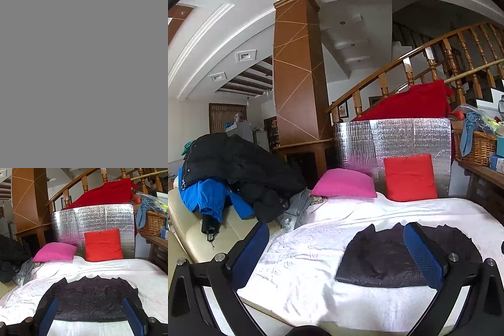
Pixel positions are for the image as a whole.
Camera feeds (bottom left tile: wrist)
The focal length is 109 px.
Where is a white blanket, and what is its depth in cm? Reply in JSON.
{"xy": [157, 293], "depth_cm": 52.5}
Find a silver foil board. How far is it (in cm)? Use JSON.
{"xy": [104, 220], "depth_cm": 116.0}
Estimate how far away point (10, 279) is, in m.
0.72
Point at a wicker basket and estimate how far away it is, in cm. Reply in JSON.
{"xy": [150, 221], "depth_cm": 73.8}
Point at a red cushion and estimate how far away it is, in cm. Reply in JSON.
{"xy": [103, 244], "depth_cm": 114.9}
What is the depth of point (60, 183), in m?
3.48
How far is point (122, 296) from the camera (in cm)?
49.1
